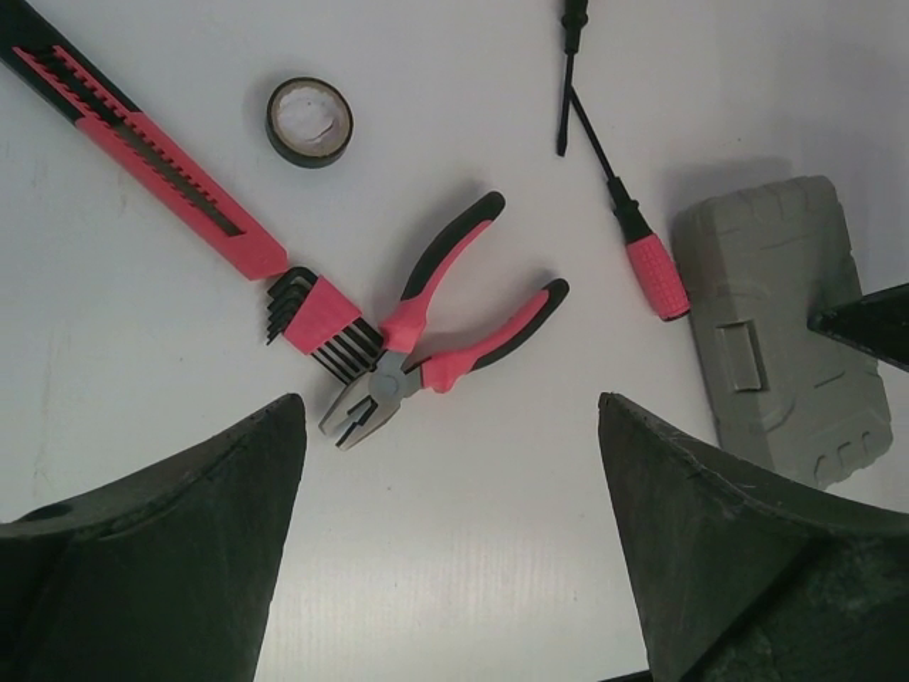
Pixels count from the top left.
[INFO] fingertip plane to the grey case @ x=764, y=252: 18.0cm
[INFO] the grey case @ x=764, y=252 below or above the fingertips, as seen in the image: above
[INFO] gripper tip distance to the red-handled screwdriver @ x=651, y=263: 24.1cm
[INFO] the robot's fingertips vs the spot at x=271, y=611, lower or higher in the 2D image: higher
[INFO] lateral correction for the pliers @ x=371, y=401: left
